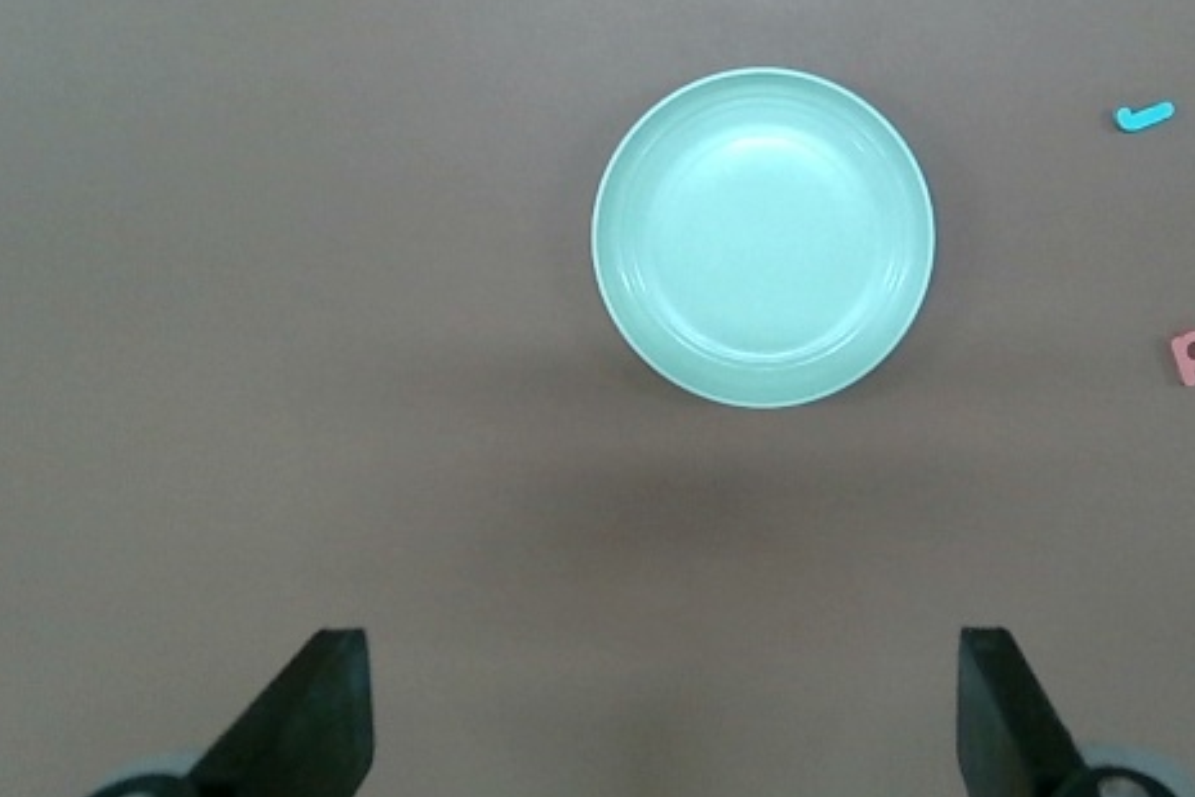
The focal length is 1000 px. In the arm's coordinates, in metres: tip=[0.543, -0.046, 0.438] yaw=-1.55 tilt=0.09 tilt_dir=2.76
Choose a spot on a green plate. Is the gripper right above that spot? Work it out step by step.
Green plate: at (764, 212)
Where the gripper would land: (738, 253)
Error right in the image ~ 0.016 m
Error up in the image ~ 0.024 m
Image right, in the arm's axes = (cos(yaw), sin(yaw)) = (cos(-1.55), sin(-1.55)) = (0.021, -1.000)
Image up, in the arm's axes = (-sin(yaw), cos(yaw)) = (1.000, 0.021)
Move = error right * image right + error up * image up = 0.016 * (0.021, -1.000) + 0.024 * (1.000, 0.021) = (0.024, -0.015) m
New position = tip + move = (0.543, -0.046) + (0.024, -0.015) = (0.567, -0.061) m
Length of the move = sqrt(0.024**2 + (-0.015)**2) = 0.028 m
Lined up (within 0.02 m)? 0.028 >= 0.02, so no
